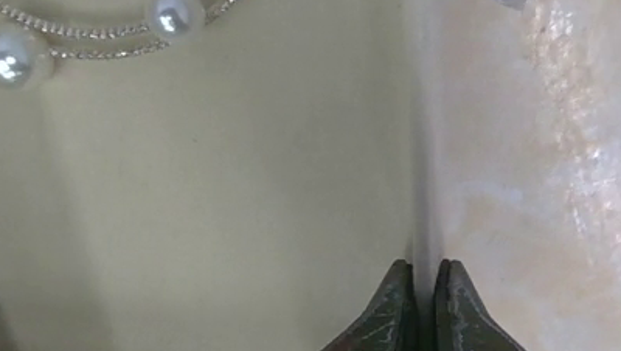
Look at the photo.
the point at (95, 38) distance from lens = 6.2 inches
depth at the point at (345, 151) = 5.9 inches
the point at (207, 280) z-depth = 6.6 inches
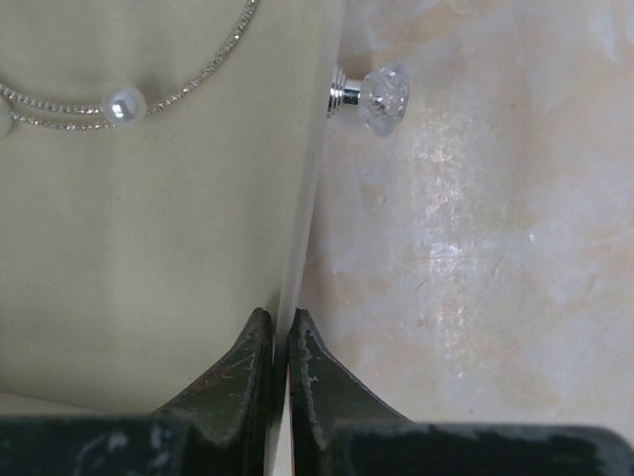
the point at (222, 462) distance from lens = 1.7 inches
depth at the point at (432, 176) = 6.2 inches
the point at (515, 260) z-depth = 6.5 inches
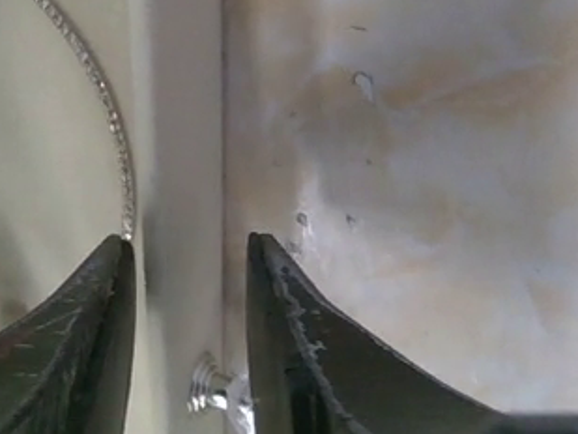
the point at (182, 139) distance from lens = 5.6 inches
depth at the point at (307, 219) = 6.4 inches
the point at (418, 79) z-depth = 5.5 inches
